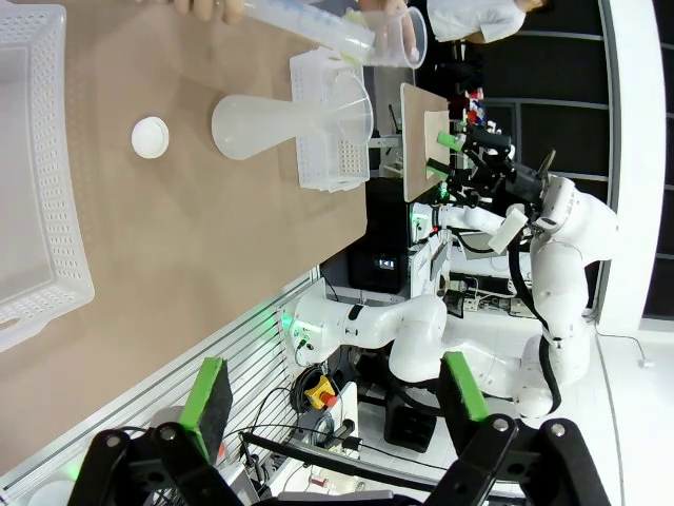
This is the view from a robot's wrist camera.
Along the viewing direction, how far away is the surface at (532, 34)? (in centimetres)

370.9 centimetres.

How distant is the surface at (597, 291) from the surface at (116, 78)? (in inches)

211.3 inches.

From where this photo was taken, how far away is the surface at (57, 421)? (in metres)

0.328 metres.

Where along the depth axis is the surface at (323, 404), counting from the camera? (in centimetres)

109.2 centimetres.

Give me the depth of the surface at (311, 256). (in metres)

0.824 metres.

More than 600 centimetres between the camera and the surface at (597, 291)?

No.

